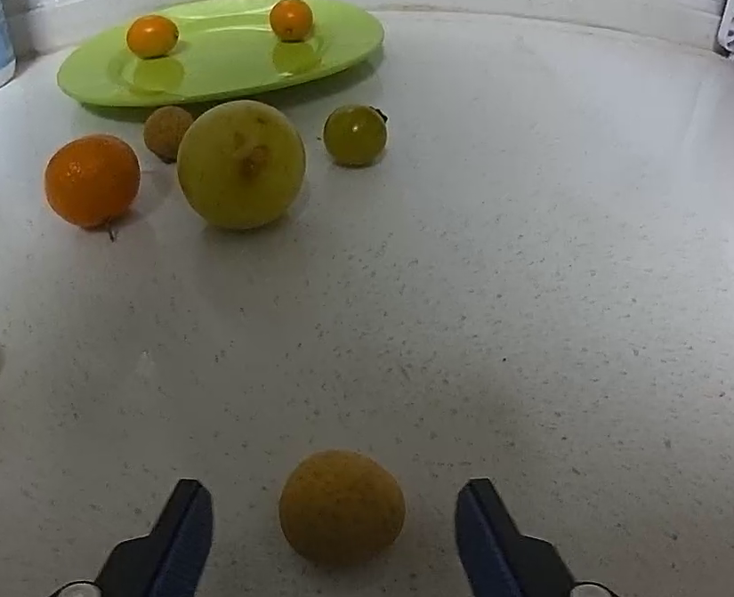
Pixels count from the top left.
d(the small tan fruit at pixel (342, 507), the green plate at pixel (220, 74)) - 295 millimeters.
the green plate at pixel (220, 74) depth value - 321 millimeters.
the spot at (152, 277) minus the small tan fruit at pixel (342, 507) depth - 80 millimeters.
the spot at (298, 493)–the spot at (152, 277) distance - 113 millimeters.
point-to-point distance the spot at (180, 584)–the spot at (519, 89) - 335 millimeters.
